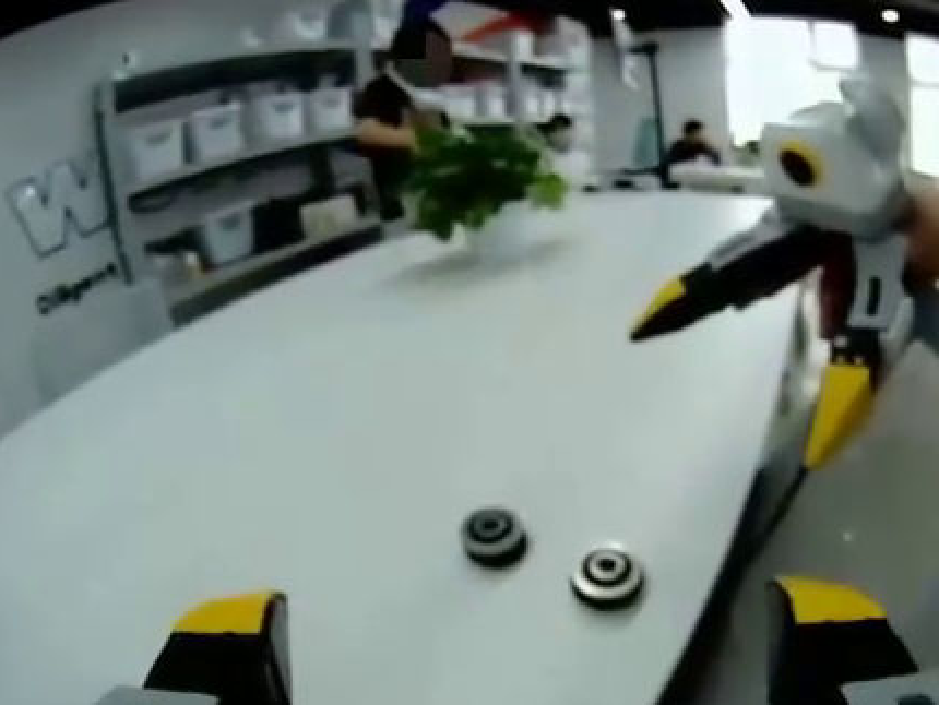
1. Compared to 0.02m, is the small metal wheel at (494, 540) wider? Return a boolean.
true
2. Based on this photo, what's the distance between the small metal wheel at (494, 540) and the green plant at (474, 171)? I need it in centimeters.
About 71.5cm, straight-line.
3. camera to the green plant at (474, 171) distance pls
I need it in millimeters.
Somewhere near 799mm.
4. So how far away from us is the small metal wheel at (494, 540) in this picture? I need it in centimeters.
28.0cm, roughly.
